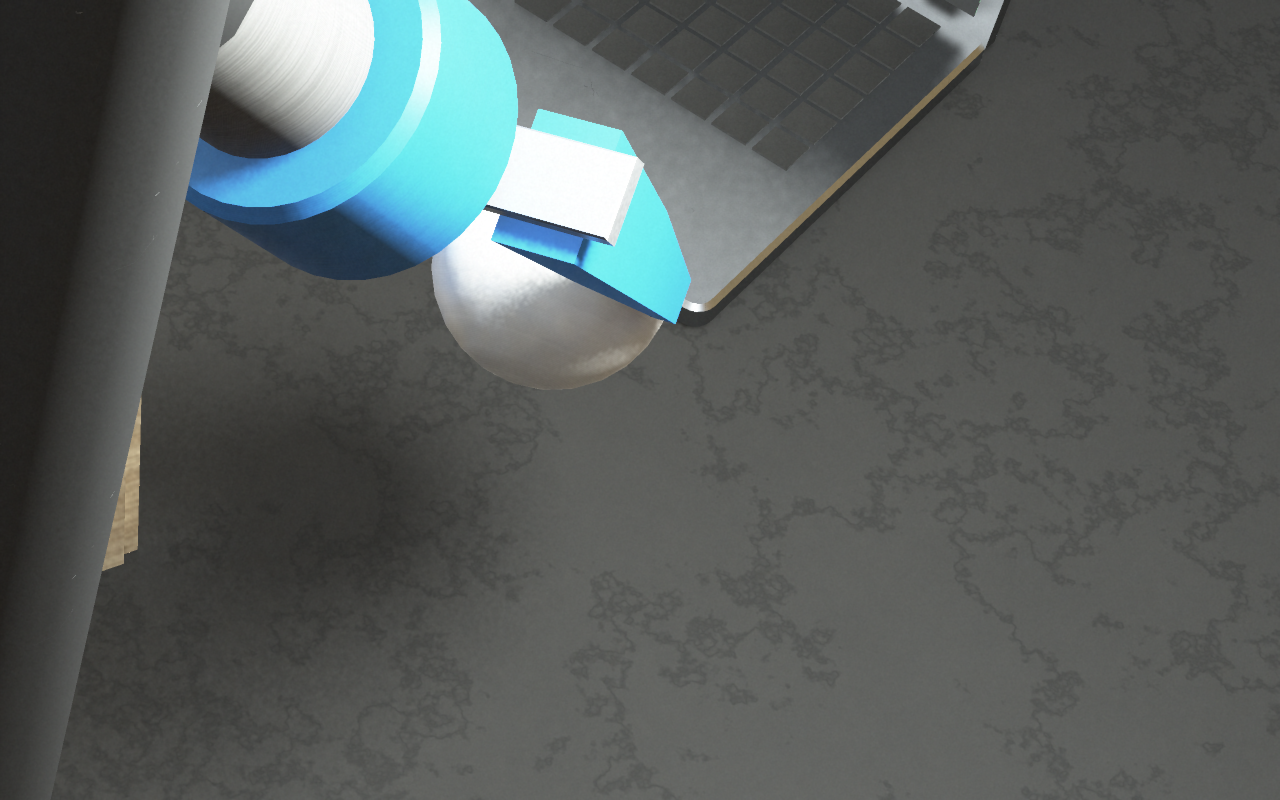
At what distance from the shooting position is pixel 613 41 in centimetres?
110.0

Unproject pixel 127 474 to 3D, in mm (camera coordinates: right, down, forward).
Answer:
(-161, 23, 895)

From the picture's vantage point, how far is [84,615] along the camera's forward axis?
51.9 cm

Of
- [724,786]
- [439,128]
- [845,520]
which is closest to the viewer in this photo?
[439,128]

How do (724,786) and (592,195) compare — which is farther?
(724,786)

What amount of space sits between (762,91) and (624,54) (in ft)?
0.180

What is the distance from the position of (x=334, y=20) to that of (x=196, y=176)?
2.11 inches

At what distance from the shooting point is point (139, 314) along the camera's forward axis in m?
0.473

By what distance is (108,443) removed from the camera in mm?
488

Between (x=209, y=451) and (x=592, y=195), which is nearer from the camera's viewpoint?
(x=592, y=195)

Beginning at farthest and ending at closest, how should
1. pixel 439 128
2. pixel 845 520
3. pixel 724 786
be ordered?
1. pixel 845 520
2. pixel 724 786
3. pixel 439 128

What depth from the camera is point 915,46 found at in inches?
44.30

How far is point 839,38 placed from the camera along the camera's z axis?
1.121m

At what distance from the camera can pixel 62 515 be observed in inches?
19.17

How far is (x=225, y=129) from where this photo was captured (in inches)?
23.53

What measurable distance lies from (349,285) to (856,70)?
228 millimetres

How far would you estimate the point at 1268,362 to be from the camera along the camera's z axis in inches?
41.71

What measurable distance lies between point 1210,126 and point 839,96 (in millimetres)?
157

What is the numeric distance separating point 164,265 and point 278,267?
1.788 feet

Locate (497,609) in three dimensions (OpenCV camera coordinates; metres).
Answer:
(-0.047, 0.069, 0.935)

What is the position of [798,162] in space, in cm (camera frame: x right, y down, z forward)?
(6.0, -9.0, 107.3)

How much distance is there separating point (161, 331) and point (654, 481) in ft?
0.588

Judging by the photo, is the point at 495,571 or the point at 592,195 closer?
the point at 592,195
